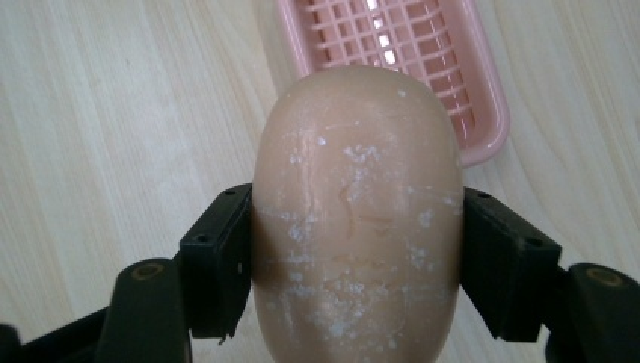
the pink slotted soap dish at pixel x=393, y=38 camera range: 153 mm
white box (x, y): white box not found
